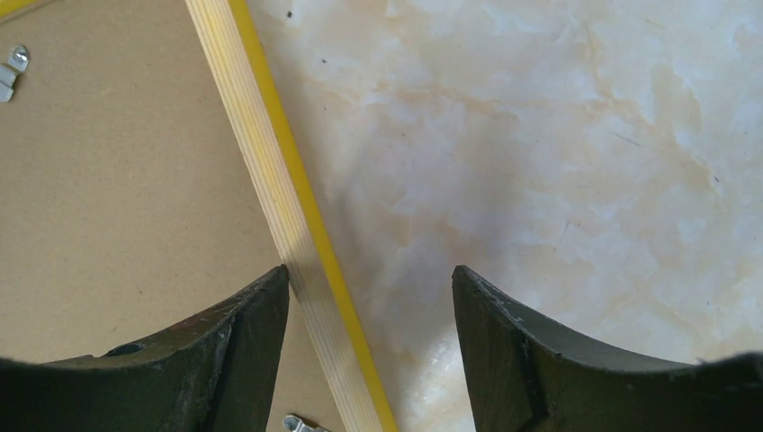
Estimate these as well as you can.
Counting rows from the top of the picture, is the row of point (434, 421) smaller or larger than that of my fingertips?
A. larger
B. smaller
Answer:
A. larger
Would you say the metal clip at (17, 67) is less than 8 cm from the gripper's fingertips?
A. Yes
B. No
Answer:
B. No
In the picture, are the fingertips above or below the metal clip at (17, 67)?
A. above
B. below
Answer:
B. below
